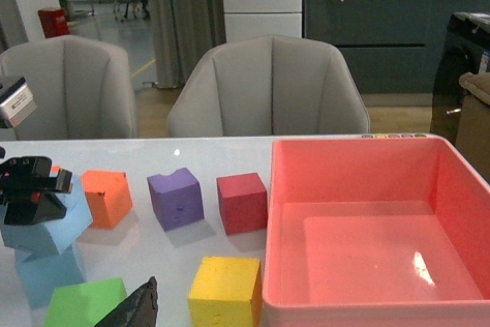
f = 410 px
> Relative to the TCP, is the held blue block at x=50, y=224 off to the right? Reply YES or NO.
NO
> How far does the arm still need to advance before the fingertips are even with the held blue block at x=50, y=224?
246 mm
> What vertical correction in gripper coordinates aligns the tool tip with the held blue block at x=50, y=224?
148 mm down
